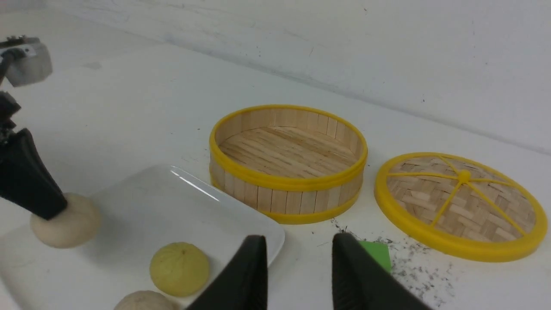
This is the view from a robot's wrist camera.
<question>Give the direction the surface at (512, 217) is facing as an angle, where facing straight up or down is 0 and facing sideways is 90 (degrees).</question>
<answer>roughly 13°</answer>
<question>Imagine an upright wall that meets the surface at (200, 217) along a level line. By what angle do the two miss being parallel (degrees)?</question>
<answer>roughly 88°</answer>
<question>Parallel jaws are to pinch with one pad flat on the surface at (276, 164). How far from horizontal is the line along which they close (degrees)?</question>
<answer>roughly 87°</answer>
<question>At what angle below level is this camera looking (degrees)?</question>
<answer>roughly 31°</answer>
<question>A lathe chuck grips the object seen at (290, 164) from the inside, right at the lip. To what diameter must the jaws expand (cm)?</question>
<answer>roughly 21.3 cm</answer>
